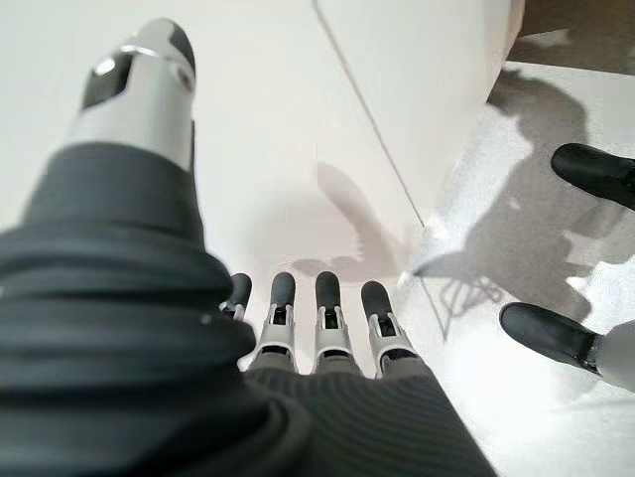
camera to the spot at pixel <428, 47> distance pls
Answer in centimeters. Maybe 31.5 cm.
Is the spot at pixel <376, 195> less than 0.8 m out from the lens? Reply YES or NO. YES
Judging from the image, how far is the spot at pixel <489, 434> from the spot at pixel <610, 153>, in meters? Just about 0.510 m.
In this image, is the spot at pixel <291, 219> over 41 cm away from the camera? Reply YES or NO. NO
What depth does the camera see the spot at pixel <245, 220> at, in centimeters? Close to 20.1 cm.
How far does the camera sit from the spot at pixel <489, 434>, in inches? That's 19.9 in.
